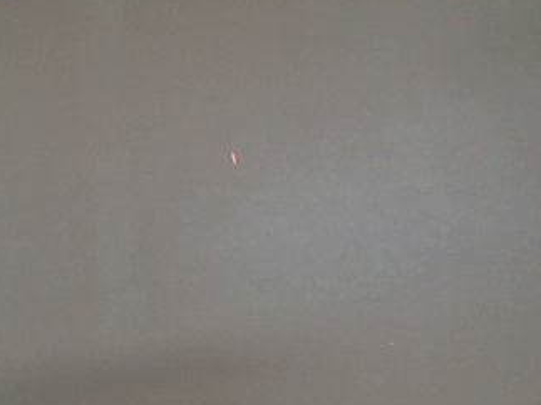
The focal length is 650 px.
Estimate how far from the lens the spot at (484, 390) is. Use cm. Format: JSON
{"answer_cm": 59.4}
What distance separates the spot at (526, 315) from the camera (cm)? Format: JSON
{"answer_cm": 60.4}
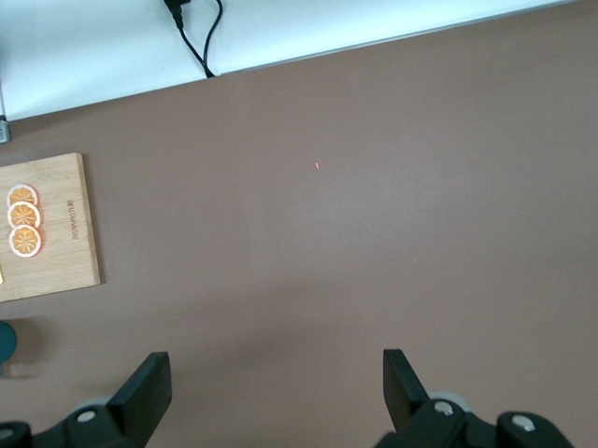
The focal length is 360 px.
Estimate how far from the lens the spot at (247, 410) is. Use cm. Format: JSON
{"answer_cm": 60.9}
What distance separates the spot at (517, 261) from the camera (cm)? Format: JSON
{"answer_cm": 59.2}
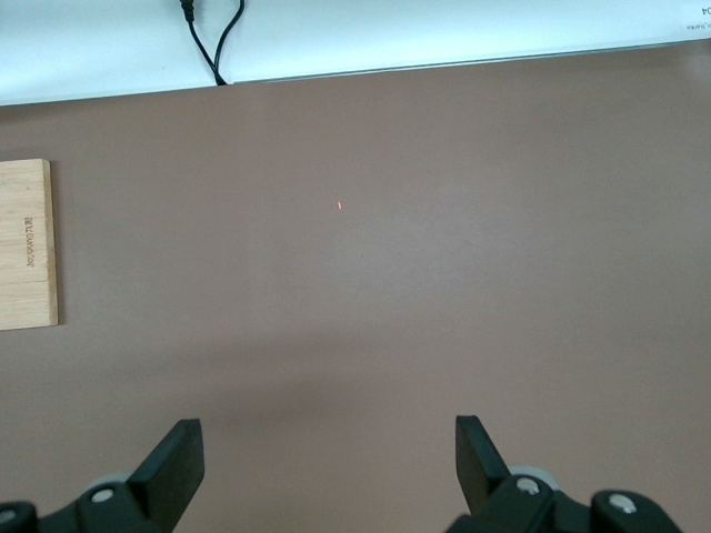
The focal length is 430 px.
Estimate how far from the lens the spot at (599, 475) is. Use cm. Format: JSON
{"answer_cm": 59.5}
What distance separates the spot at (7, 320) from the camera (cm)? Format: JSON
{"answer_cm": 59.4}
